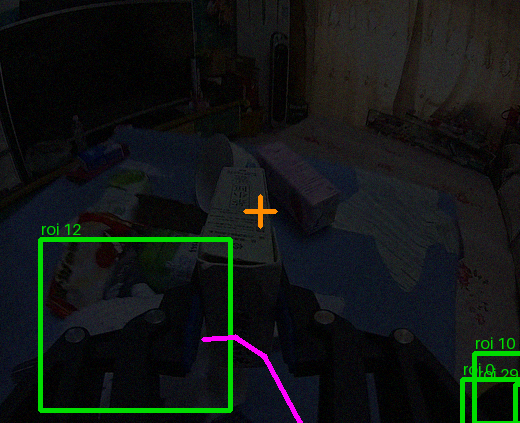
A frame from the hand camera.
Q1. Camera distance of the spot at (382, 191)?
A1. Close to 13.5 inches.

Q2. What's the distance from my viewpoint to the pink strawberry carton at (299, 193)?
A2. It's roughly 11.1 inches from the lens.

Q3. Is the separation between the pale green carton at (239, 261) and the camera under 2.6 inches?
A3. no

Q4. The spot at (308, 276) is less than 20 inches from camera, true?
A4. yes

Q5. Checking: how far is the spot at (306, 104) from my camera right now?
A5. The spot at (306, 104) sits about 106.0 inches away.

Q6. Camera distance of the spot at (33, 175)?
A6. Its depth is about 42.0 inches.

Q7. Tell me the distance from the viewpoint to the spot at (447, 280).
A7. The camera is 9.4 inches from the spot at (447, 280).

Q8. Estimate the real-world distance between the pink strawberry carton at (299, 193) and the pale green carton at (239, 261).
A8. Close to 8.0 inches.

